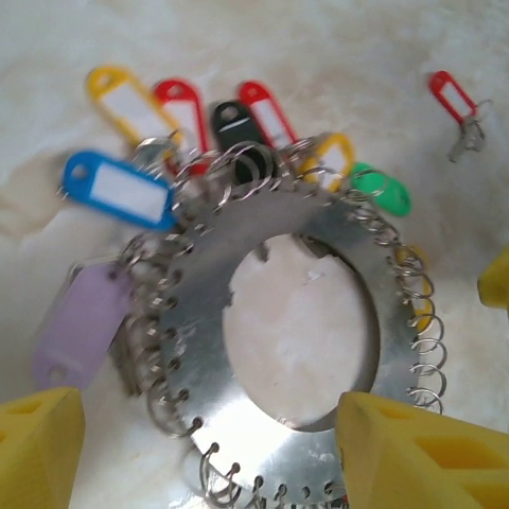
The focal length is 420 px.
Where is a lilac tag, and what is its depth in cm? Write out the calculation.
Pixel: (85, 318)
Edge pixels: (50, 312), (109, 343)
Apparent span = sqrt((109 - 50)^2 + (343 - 312)^2) = 67 px
Physical span: about 2.4 cm
Depth = focal length * physical span / apparent span = 420 * 2.4 / 67 = 15.0 cm
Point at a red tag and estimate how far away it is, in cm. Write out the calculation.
Pixel: (255, 95)
Edge pixels: (246, 82), (286, 144)
Apparent span = sqrt((286 - 246)^2 + (144 - 82)^2) = 74 px
Physical span: about 3.8 cm
Depth = focal length * physical span / apparent span = 420 * 3.8 / 74 = 21.6 cm
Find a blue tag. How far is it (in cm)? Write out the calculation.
Pixel: (104, 182)
Edge pixels: (65, 167), (171, 209)
Apparent span = sqrt((171 - 65)^2 + (209 - 167)^2) = 114 px
Physical span: about 4.4 cm
Depth = focal length * physical span / apparent span = 420 * 4.4 / 114 = 16.2 cm
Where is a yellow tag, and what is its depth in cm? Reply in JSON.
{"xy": [335, 154], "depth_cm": 22.7}
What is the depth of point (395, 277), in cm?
21.5
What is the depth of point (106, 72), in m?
0.181
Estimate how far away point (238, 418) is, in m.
0.160
